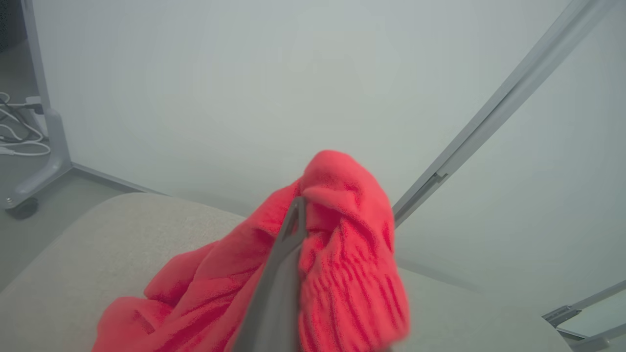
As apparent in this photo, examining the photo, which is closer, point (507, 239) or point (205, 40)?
point (205, 40)

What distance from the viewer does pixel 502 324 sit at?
504 millimetres

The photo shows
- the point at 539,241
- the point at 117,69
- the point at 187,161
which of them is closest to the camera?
the point at 117,69

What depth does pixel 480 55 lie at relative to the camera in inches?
18.42

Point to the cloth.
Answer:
(343,274)

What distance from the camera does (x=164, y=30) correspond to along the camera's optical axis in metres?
0.477

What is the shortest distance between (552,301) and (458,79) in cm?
109.4

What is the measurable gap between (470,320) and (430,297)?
0.098 meters

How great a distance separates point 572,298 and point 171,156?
1571mm

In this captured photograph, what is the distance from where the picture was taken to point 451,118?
0.547 meters

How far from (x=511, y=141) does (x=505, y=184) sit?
13.7 cm

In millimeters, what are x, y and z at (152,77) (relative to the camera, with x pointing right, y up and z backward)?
(-363, 207, -536)

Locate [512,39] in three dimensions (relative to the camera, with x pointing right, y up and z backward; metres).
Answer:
(0.386, 0.250, -0.448)

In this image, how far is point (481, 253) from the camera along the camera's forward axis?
2.647 feet

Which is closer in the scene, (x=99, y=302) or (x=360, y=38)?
(x=99, y=302)

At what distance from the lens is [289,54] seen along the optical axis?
1.612ft

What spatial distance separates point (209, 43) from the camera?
488 mm

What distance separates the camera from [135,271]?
281 millimetres
